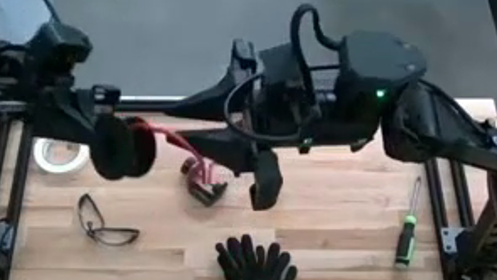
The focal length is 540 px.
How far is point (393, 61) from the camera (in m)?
0.457
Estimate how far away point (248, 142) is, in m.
0.501
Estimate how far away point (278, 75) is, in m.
0.463
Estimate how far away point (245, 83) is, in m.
0.533
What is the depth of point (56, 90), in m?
0.570
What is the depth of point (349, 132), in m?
0.528
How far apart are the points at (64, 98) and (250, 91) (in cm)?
20.1
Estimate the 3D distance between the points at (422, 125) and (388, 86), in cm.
9.1
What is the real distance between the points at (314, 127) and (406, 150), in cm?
9.5
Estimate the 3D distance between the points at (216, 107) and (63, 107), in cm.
16.5
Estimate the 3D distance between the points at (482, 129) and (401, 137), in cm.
13.5
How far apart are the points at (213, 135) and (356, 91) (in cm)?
13.5
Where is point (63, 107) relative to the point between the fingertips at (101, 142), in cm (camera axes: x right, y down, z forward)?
-4.2, -3.8, 0.1
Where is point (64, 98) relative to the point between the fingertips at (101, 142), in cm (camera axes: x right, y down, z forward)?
-4.1, -4.8, 0.7
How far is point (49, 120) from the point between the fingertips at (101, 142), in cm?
6.7
